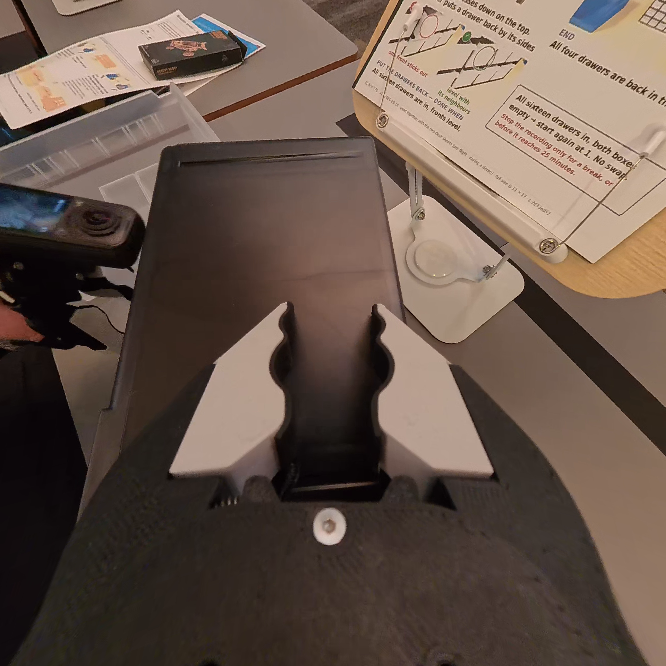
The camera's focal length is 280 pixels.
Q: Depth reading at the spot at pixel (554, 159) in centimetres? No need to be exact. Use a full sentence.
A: Relative to the camera, the spot at pixel (554, 159) sits at a depth of 22cm.
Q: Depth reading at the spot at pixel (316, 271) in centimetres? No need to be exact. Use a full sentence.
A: Relative to the camera, the spot at pixel (316, 271) sits at a depth of 17cm.
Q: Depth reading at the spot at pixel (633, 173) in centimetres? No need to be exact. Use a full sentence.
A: Relative to the camera, the spot at pixel (633, 173) sits at a depth of 20cm.
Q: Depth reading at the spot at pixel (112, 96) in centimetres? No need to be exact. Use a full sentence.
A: Relative to the camera, the spot at pixel (112, 96) sits at a depth of 51cm.
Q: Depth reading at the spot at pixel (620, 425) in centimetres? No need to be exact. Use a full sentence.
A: Relative to the camera, the spot at pixel (620, 425) sits at a depth of 33cm.
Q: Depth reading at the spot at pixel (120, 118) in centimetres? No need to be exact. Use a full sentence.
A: Relative to the camera, the spot at pixel (120, 118) sits at a depth of 42cm.
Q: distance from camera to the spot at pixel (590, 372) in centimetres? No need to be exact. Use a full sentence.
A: The estimated depth of the spot at pixel (590, 372) from the camera is 36cm.
